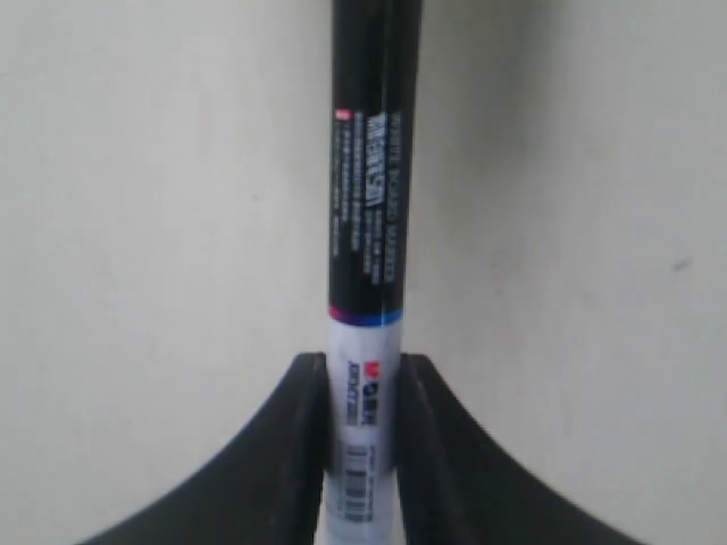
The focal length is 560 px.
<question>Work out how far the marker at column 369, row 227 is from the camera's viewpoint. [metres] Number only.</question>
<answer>0.089</answer>
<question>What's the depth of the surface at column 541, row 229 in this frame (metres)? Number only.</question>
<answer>0.130</answer>
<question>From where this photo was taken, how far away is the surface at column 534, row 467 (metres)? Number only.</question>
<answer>0.148</answer>
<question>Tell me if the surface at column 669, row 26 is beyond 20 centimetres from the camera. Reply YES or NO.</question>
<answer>NO</answer>
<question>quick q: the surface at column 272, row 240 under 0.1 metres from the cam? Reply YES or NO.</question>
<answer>NO</answer>
